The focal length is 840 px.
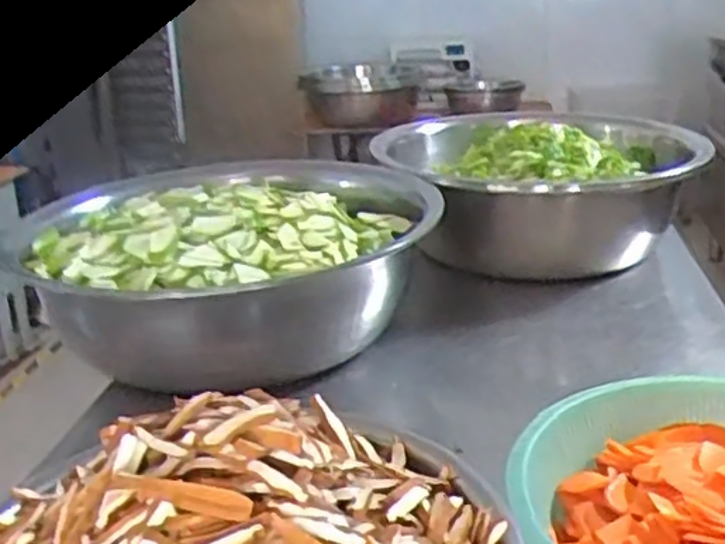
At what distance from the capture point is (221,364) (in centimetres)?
94.3

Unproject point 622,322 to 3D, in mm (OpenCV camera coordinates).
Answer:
(363, 70, 1150)

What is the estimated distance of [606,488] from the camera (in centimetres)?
65.5

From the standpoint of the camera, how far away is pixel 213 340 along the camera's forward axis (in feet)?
2.96

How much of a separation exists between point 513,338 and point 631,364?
0.509 ft

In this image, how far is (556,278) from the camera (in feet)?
4.33

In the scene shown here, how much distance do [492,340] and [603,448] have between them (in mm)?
387

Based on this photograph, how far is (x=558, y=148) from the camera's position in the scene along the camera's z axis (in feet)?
4.36

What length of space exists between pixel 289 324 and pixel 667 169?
0.63 m

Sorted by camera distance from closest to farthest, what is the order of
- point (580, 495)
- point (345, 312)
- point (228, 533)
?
point (228, 533)
point (580, 495)
point (345, 312)

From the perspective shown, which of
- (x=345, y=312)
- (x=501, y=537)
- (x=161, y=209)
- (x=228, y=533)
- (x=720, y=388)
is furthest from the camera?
(x=161, y=209)

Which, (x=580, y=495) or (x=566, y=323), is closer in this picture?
(x=580, y=495)

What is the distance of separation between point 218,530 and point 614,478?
1.165 ft

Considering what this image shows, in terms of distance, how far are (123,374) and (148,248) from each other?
16.3 cm

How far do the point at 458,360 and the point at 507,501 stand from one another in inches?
20.48

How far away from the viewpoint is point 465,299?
52.07 inches

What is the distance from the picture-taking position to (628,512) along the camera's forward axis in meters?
0.63

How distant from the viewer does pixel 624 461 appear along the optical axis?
685 millimetres

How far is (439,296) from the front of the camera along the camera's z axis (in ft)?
4.31

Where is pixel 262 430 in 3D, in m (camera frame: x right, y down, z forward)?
(-0.058, 0.092, 0.490)

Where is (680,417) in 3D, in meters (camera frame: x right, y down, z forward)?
(0.286, 0.131, 0.739)

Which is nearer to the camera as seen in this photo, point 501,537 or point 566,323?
point 501,537

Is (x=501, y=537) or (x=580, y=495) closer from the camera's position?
(x=501, y=537)
